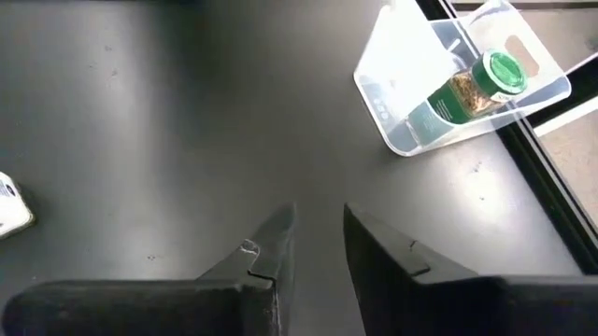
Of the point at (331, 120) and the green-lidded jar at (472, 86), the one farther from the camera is the point at (331, 120).
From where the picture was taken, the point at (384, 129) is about 328 mm away.
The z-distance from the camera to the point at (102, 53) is 287 mm.
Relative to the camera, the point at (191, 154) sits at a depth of 271 mm.
